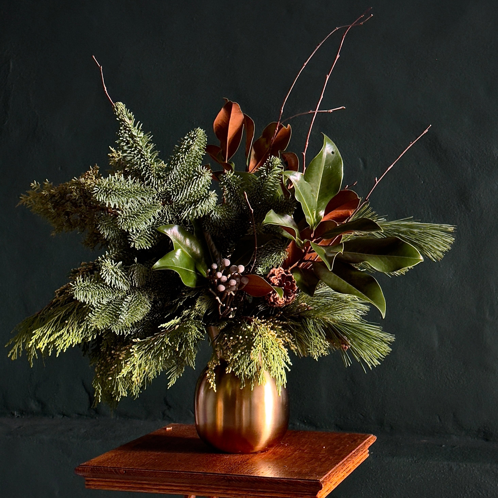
Question: Can you tell whether the brushed gold vase is broader than 0.061 meters?
Answer: yes

Question: How long is the winter foliage arrangement from one end to the other? Measure in metres.
Answer: 0.7

Question: If I drew a straight line from the small brown pinecone seen at (284, 284) to the brushed gold vase seen at (240, 413), how long would it be? Measure in metres.
Answer: 0.2

